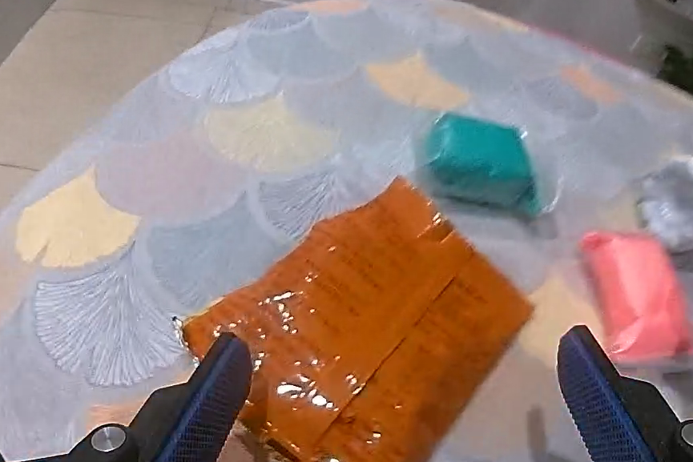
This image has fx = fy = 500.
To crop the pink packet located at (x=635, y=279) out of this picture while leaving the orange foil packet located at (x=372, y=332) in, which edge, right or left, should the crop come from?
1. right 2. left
1. right
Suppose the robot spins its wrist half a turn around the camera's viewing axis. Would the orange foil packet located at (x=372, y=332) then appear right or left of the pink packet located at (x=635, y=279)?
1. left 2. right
2. right
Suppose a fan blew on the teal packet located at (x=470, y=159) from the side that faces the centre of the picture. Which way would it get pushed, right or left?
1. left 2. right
2. right
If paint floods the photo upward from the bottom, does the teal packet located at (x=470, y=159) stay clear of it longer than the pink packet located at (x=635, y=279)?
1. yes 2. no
1. yes
